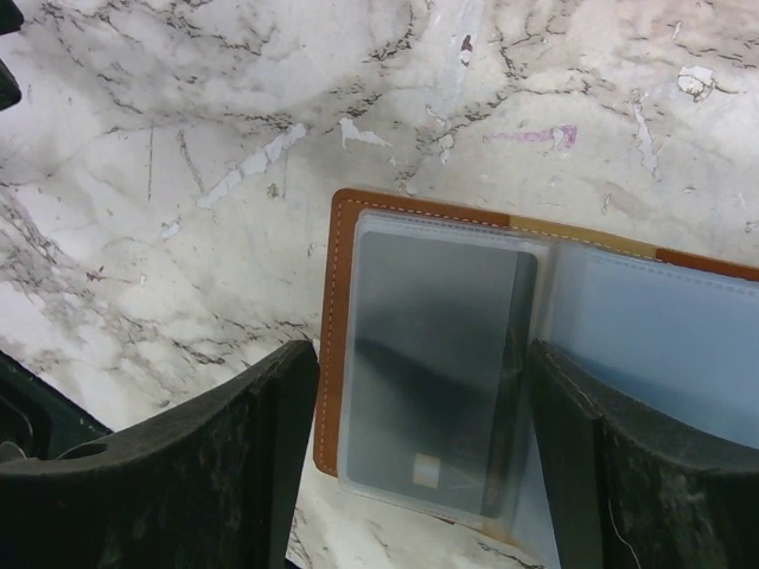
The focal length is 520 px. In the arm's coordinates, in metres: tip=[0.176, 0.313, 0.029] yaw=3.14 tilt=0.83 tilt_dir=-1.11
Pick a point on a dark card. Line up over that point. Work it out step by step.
Dark card: at (435, 344)
Where the gripper would land: (429, 348)
Error right in the picture ≈ 0.002 m
Error up in the picture ≈ 0.001 m
Picture right, in the arm's axes = (cos(yaw), sin(yaw)) = (cos(3.14), sin(3.14)) = (-1.000, 0.002)
Picture up, in the arm's axes = (-sin(yaw), cos(yaw)) = (-0.002, -1.000)
Move = error right × picture right + error up × picture up = 0.002 × (-1.000, 0.002) + 0.001 × (-0.002, -1.000) = (-0.002, -0.001) m
Target = tip + move = (0.176, 0.313) + (-0.002, -0.001) = (0.174, 0.312) m
Length of the move = √((-0.002)² + (-0.001)²) = 0.002 m
Lined up to begin with (within 0.02 m)? 0.002 < 0.02, so yes
